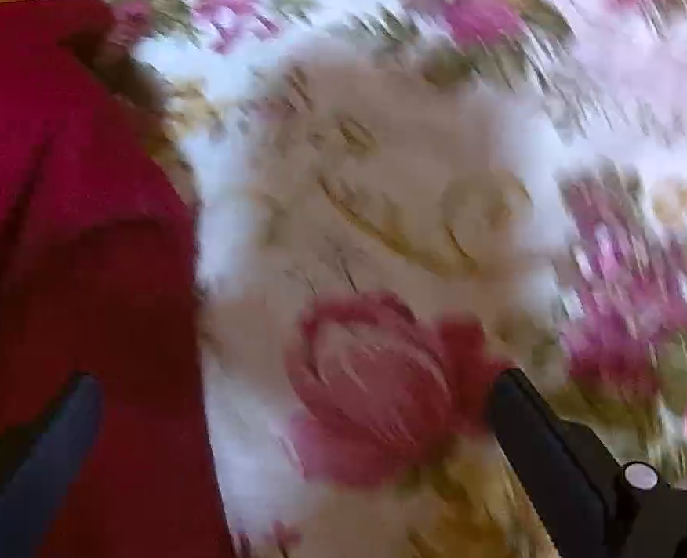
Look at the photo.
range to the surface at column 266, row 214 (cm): 18.0
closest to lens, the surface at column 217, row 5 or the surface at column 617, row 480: surface at column 617, row 480
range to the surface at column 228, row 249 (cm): 18.0
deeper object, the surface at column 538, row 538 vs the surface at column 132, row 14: surface at column 132, row 14
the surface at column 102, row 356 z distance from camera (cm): 15.8
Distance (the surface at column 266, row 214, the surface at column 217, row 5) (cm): 14.1
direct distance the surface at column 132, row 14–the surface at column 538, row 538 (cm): 33.1
